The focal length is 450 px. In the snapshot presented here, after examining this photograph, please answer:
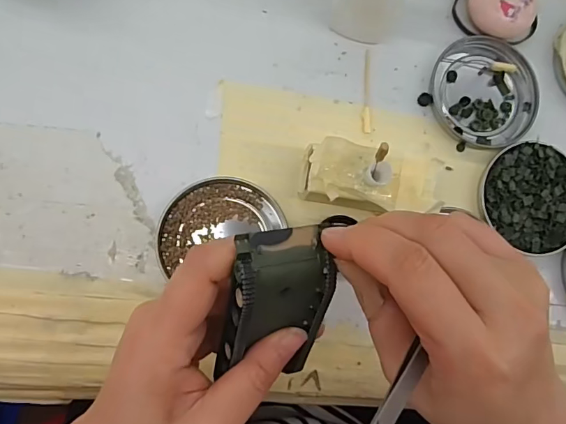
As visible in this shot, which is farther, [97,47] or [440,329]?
[97,47]

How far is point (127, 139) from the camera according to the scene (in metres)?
0.293

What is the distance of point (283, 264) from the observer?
0.608 ft

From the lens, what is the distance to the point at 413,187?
0.885 feet

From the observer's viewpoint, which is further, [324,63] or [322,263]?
[324,63]

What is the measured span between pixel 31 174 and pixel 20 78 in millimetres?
61

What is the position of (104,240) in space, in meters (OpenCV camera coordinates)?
(-0.108, 0.018, 0.283)

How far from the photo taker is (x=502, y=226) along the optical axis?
0.300 meters

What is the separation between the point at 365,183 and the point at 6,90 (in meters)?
0.227

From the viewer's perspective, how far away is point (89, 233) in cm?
28.4

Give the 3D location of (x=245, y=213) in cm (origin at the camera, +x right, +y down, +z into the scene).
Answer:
(-2.4, 0.1, 29.3)

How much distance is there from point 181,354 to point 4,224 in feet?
0.537

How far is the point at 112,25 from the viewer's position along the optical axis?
0.303 m

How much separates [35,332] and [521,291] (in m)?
0.257

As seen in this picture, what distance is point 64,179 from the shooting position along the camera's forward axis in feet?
0.939

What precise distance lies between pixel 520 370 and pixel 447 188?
177 mm

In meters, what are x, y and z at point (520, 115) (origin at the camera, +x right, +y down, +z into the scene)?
(0.174, -0.071, 0.320)

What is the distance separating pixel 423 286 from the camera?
0.499 ft

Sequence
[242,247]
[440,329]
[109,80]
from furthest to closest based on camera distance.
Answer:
[109,80] → [242,247] → [440,329]

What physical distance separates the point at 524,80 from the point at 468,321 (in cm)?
24.4

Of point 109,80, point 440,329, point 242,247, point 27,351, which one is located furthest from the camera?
point 109,80

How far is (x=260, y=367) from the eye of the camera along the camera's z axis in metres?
0.201

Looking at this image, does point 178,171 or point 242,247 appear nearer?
point 242,247
